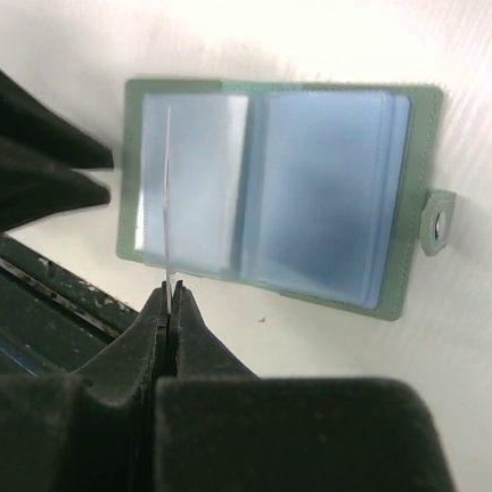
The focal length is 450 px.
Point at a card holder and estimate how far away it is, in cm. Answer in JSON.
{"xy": [296, 195], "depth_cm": 21.1}
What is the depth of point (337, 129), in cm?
19.6
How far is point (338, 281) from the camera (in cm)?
20.8
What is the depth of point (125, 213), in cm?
27.3
